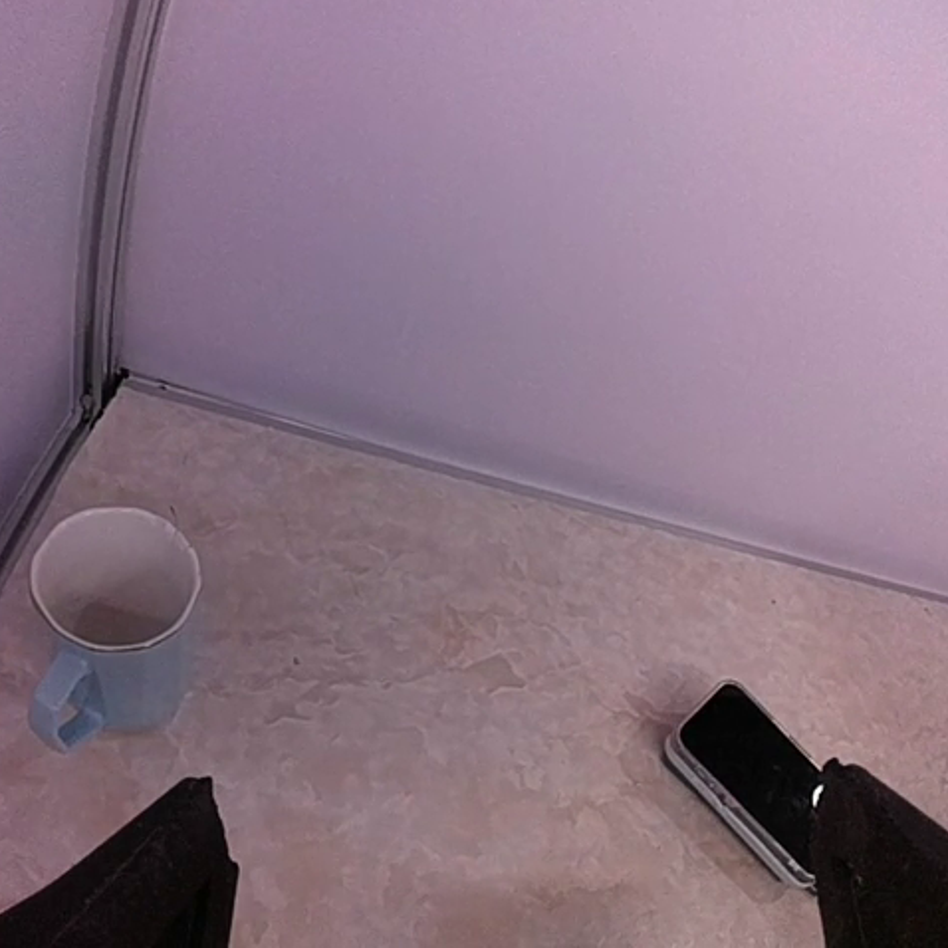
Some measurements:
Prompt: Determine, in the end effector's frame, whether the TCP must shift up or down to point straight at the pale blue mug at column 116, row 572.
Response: down

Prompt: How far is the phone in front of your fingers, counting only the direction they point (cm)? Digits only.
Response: 24.0

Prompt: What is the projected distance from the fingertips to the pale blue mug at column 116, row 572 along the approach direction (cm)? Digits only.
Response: 20.6

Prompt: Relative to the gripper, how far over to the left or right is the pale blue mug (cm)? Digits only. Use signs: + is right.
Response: -20.6

